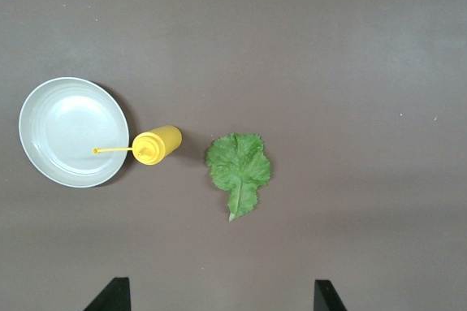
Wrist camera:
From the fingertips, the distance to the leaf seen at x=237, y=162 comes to 42 cm.
